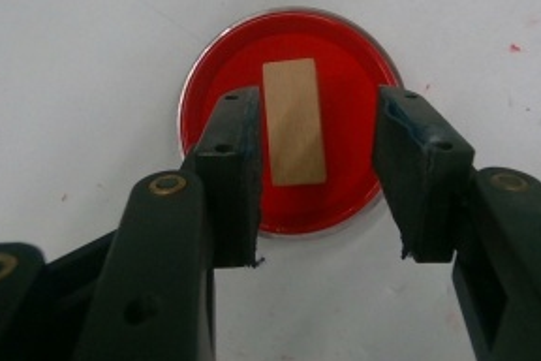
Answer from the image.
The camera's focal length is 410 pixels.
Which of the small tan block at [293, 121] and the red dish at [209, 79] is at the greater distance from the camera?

The red dish is deeper.

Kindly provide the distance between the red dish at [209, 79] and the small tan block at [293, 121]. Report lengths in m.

Around 0.049 m, point to point.

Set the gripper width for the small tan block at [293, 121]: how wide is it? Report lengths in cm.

I'd say 1.4 cm.

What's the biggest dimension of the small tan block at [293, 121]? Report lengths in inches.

Approximately 1.3 in.

